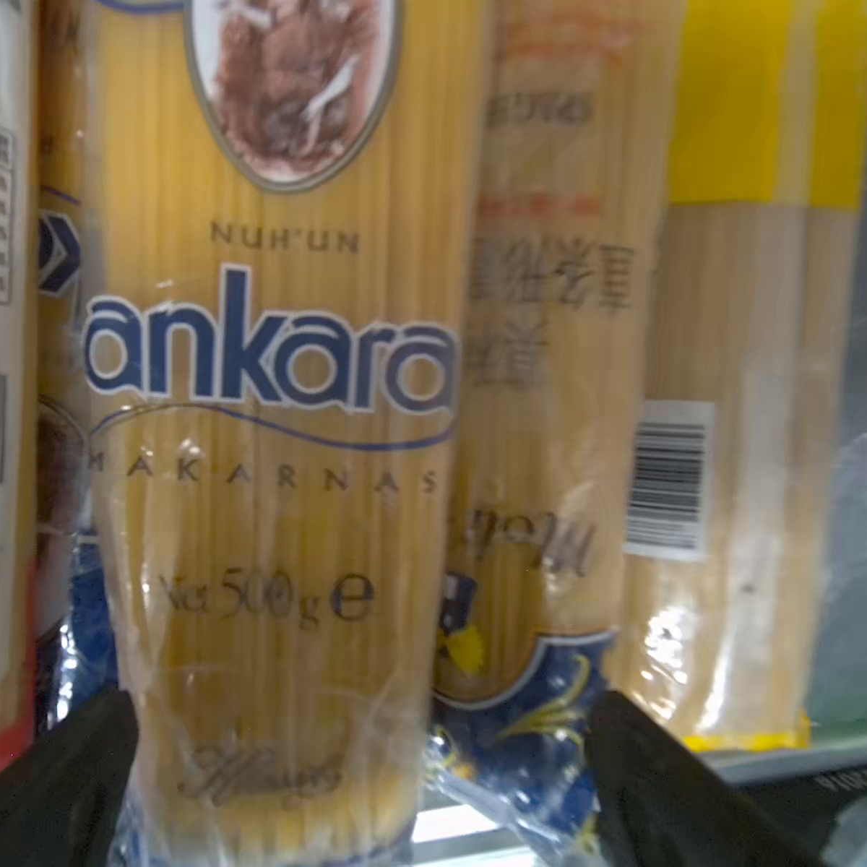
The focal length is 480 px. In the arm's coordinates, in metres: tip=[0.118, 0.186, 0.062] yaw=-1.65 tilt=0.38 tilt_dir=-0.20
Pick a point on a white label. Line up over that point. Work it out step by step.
White label: pixel (673, 477)
Going straight down, the gripper lands at: (354, 688)
Gap right in the picture ~ 0.083 m
Gap up in the picture ~ 0.037 m
Picture right, in the arm's axes = (cos(yaw), sin(yaw)) = (cos(-1.65), sin(-1.65)) = (-0.079, -0.997)
Picture up, in the arm's axes = (-sin(yaw), cos(yaw)) = (0.997, -0.079)
Move = gap right * picture right + gap up * picture up = 0.083 * (-0.079, -0.997) + 0.037 * (0.997, -0.079) = (0.030, -0.086) m
New position = tip + move = (0.118, 0.186) + (0.030, -0.086) = (0.148, 0.100) m
Distance to move = sqrt(0.030**2 + (-0.086)**2) = 0.091 m
Lined up to begin with (within 0.02 m)? 0.091 >= 0.02, so no
